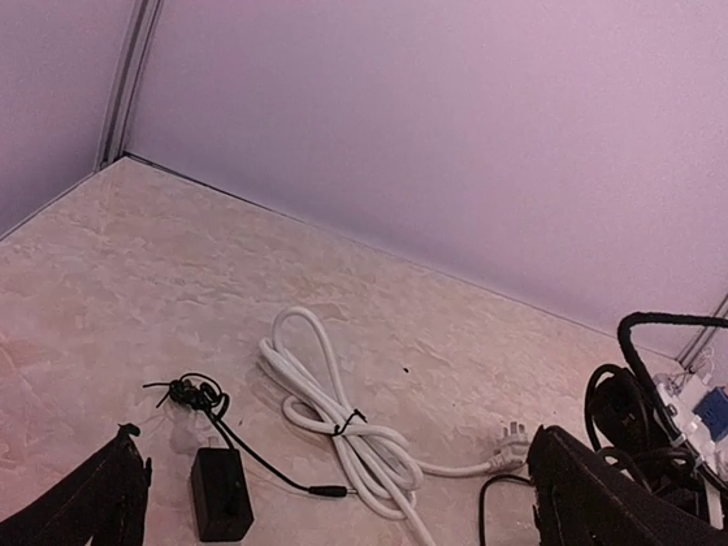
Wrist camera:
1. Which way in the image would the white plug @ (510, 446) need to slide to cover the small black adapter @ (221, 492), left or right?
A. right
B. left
B. left
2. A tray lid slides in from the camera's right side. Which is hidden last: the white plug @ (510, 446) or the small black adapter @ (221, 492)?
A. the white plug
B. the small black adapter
B. the small black adapter
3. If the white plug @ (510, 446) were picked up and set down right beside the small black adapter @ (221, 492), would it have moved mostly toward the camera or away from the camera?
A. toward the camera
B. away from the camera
A. toward the camera
